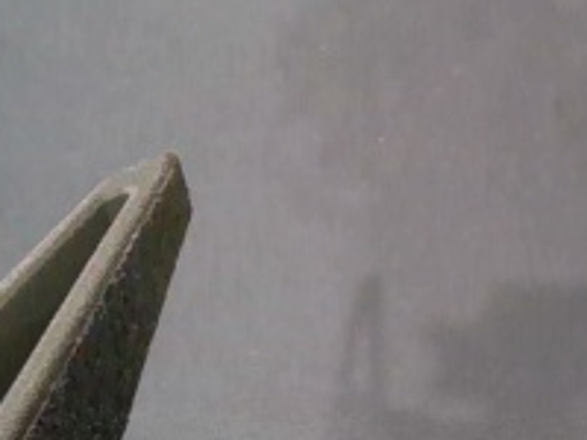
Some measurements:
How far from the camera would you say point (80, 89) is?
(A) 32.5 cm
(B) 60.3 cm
(A)
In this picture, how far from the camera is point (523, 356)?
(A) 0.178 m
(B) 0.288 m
(B)
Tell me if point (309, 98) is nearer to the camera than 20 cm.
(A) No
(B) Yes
(A)
